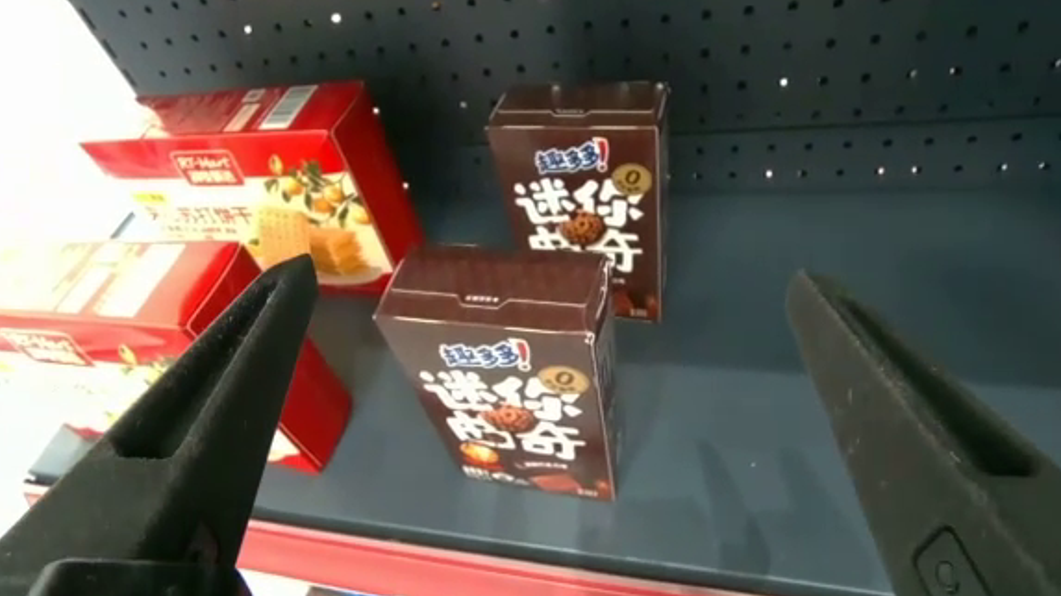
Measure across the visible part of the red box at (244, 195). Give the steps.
Physical size ≈ 19.8 cm
Edges: (138, 204), (402, 184)
Apparent size = sqrt((402 - 138)^2 + (204 - 184)^2) = 265 px
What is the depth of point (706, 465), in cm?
33.7
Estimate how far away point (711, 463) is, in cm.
33.7
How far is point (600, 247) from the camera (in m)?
0.364
